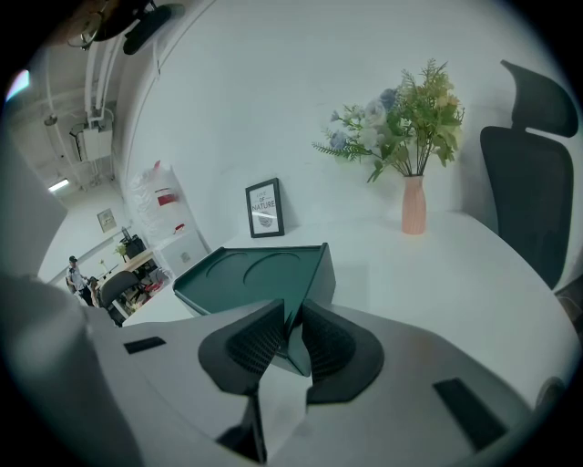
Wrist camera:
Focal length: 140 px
Operator: Which of pixel column 188, row 330 and pixel column 244, row 108 is at the front, depth-wise?
Robot: pixel column 188, row 330
Operator: What's the distance to the box at column 264, row 275 from the camera position?
Robot: 0.164 m
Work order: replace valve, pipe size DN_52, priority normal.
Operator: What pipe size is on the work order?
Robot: The pipe size listed is DN_52.
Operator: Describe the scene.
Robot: A gripper with black fingertips reaches over a white table holding a dark green tray-like box, a small framed print and a pink vase of flowers. A black mesh-backed chair stands on the right against a white wall. On the left, a person and some office furniture are visible in the background.
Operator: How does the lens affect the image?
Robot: Fisheye distortion with dark corners
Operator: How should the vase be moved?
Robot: Grip it gently around its body and keep it upright so the flowers don't tip it over.
